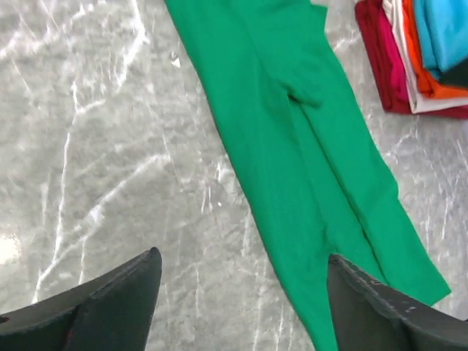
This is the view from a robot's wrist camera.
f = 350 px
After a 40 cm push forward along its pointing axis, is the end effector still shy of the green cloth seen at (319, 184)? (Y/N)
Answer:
N
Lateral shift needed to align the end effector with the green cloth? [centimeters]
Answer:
right by 8.2
